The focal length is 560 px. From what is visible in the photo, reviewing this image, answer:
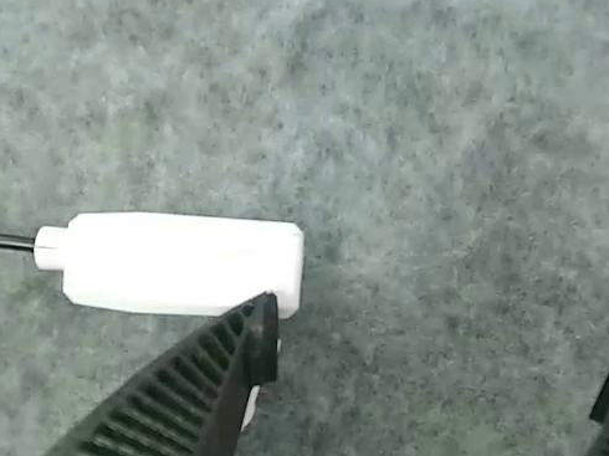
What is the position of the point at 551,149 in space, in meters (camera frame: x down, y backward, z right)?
(-0.023, -0.165, 0.073)

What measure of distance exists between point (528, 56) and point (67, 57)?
13.1 centimetres

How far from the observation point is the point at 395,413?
14.7cm

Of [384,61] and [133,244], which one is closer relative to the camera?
[133,244]

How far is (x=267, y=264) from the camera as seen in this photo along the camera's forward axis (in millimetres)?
131

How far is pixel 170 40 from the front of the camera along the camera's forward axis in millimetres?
151

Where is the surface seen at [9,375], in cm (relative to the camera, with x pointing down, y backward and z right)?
(3.5, -13.5, -7.0)

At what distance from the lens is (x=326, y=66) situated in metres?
0.157

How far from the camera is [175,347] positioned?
4.20 inches

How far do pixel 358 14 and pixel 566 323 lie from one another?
10.6cm

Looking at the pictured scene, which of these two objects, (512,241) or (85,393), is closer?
(85,393)

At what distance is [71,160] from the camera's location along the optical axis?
0.470 feet

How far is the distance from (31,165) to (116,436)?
0.272 feet

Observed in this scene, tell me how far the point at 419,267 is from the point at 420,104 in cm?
4.7

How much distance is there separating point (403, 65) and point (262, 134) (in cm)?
4.6

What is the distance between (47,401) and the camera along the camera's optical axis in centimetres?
13.6

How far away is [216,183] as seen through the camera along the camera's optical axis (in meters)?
0.148

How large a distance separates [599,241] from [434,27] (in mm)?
79

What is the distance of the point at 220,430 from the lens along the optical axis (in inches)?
3.87

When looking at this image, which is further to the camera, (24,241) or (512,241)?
(512,241)

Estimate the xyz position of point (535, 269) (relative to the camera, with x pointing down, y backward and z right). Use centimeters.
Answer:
(1.2, -15.9, 6.5)
